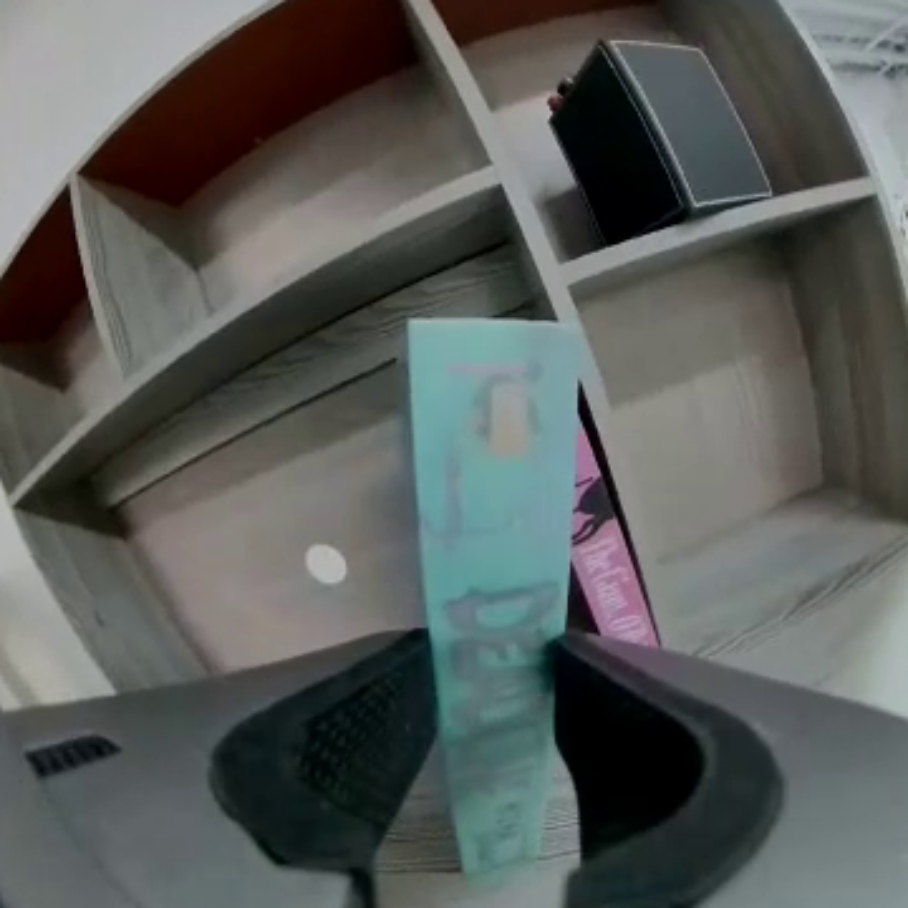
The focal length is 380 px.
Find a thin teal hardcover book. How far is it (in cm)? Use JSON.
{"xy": [493, 518], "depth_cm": 8.7}
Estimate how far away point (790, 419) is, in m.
0.33
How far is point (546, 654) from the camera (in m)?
0.10
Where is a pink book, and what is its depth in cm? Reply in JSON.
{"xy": [614, 568], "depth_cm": 19.5}
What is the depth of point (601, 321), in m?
0.32
